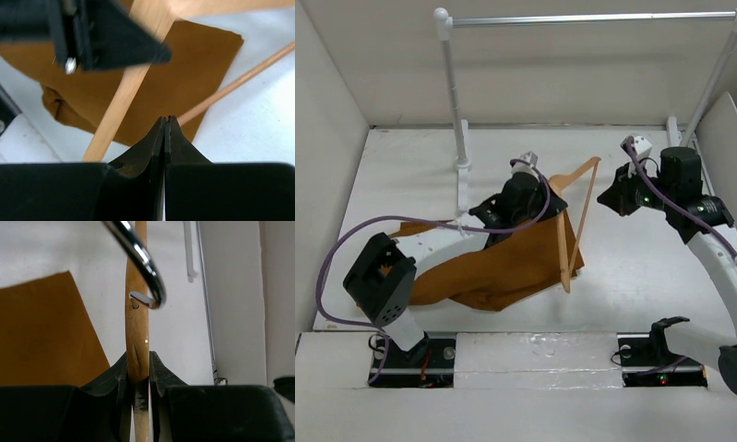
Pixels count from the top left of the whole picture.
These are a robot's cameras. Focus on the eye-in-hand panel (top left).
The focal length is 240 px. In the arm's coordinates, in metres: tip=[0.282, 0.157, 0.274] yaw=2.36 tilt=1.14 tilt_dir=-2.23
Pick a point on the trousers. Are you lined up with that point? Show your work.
Trousers: pixel (186, 65)
Where the gripper would land if lowered straight down: (214, 138)
Error right in the picture: about -0.037 m
Error up in the picture: about 0.121 m
Picture right, in the arm's axes = (cos(yaw), sin(yaw)) = (cos(2.36), sin(2.36)) = (-0.710, 0.704)
Picture up, in the arm's axes = (-sin(yaw), cos(yaw)) = (-0.704, -0.710)
Move = error right * picture right + error up * picture up = -0.037 * (-0.710, 0.704) + 0.121 * (-0.704, -0.710) = (-0.059, -0.112) m
Goal = tip + move = (0.282, 0.157) + (-0.059, -0.112) = (0.223, 0.045) m
Length of the move = sqrt((-0.059)^2 + (-0.112)^2) = 0.127 m
Lined up (within 0.02 m)? 0.127 >= 0.02, so no
